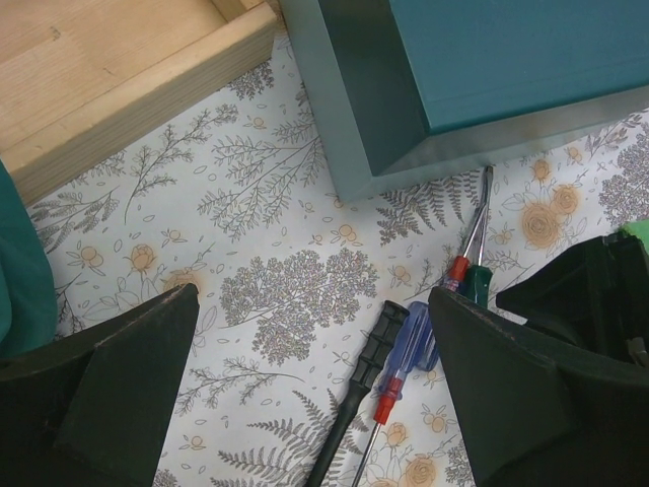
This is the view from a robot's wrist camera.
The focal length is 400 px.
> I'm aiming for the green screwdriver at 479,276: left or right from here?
right
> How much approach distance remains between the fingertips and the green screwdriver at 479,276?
119 mm
